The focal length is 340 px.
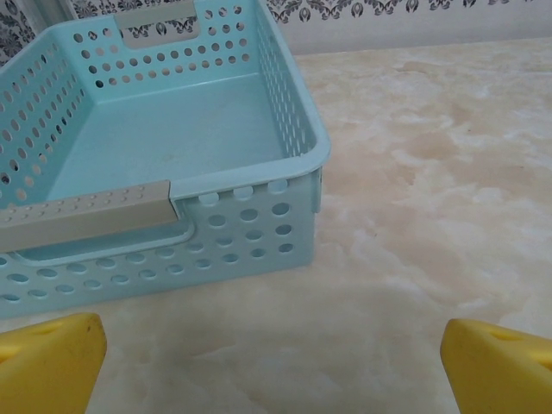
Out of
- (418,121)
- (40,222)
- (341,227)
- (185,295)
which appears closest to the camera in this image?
(40,222)

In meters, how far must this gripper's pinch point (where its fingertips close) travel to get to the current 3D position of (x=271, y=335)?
0.080

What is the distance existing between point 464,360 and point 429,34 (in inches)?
16.32

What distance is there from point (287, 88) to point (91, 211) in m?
0.132

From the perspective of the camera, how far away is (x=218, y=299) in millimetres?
187

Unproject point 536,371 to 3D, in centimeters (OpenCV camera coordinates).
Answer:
(5.1, 3.1, 6.4)

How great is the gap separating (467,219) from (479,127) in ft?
0.355

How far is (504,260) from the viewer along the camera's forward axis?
0.598ft

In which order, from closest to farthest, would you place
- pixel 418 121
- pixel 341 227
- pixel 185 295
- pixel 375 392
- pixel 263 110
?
1. pixel 375 392
2. pixel 185 295
3. pixel 341 227
4. pixel 418 121
5. pixel 263 110

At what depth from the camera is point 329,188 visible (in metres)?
0.240

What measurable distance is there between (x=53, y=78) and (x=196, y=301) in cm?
25.7

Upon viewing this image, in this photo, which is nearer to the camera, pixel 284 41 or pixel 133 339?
pixel 133 339

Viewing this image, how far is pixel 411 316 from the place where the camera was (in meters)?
0.167

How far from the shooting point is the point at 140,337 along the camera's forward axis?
0.176 m

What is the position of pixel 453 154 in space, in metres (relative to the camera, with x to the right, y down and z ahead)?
(0.135, -0.041, 0.249)

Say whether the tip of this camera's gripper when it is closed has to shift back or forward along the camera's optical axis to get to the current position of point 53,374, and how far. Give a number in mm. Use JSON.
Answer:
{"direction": "back", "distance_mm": 19}

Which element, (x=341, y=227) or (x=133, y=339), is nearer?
(x=133, y=339)

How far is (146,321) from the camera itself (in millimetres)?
182

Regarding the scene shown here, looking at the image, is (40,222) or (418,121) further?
(418,121)

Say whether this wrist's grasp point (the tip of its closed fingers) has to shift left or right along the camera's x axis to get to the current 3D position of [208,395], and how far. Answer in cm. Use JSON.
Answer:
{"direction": "left", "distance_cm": 2.9}

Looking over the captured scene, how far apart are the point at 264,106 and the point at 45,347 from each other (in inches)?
11.27

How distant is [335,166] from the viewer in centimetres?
25.7

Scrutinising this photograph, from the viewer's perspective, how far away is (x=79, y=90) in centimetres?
34.0

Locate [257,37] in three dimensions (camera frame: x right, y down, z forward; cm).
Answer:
(-1.3, -17.6, 34.5)

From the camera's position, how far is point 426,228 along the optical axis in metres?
0.204

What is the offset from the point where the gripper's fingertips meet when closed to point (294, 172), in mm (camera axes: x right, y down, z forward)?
(8, -48, 34)

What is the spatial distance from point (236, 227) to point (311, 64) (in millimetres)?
301
